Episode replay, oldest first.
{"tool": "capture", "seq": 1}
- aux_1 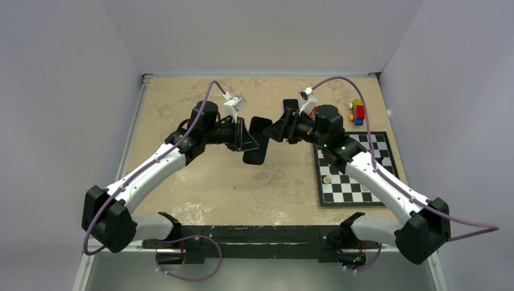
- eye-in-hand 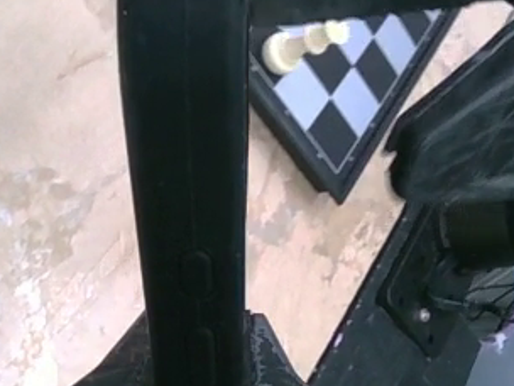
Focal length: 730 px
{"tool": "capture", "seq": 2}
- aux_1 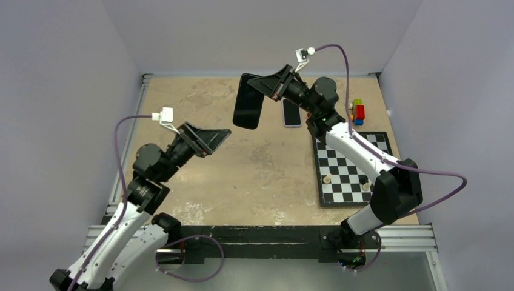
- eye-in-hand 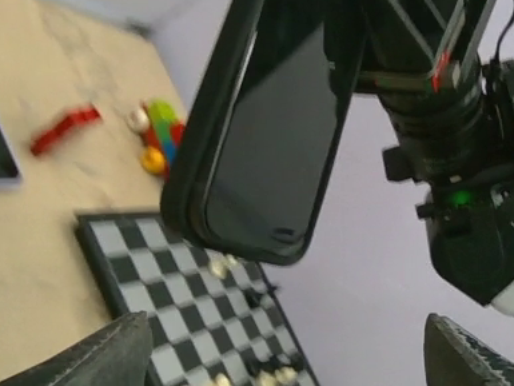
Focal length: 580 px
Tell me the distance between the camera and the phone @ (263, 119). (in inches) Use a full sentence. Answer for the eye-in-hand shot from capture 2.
The distance from the camera to the phone @ (263, 119) is 7.7 inches.
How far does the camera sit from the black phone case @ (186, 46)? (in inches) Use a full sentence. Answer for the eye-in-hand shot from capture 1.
The black phone case @ (186, 46) has a depth from the camera of 2.7 inches.
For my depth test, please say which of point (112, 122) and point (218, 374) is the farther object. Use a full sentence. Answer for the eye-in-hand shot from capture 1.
Of point (112, 122) and point (218, 374), the more remote from the camera is point (112, 122).
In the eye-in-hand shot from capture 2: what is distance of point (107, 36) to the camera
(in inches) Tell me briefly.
The image puts point (107, 36) at a depth of 34.5 inches.
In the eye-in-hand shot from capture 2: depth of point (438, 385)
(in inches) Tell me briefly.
The camera is separated from point (438, 385) by 4.8 inches.
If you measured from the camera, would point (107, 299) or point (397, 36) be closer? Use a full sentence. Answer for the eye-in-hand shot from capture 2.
For point (107, 299) versus point (397, 36), closer to the camera is point (397, 36).
